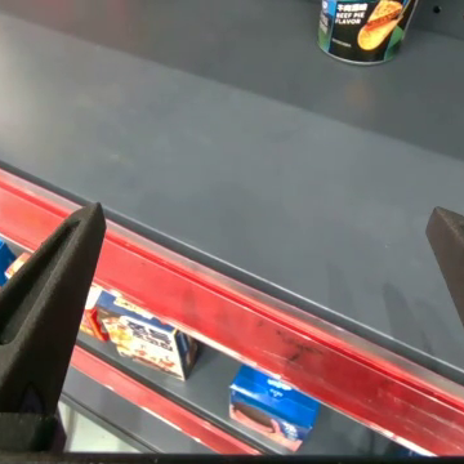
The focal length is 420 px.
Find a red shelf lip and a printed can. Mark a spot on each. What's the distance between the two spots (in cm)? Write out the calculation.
Red shelf lip: pixel (416, 407), depth: about 20.2 cm
Printed can: pixel (362, 25), depth: about 32.4 cm
Gap in the image plane: about 24.6 cm
Depth gap = 32.4 - 20.2 = 12.2 cm
Total distance = sqrt(gap in the image plane^2 + depth gap^2) = sqrt(24.6^2 + 12.2^2) = 27.5 cm
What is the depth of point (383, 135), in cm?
29.5
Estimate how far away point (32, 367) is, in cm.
7.9
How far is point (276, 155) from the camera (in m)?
0.281
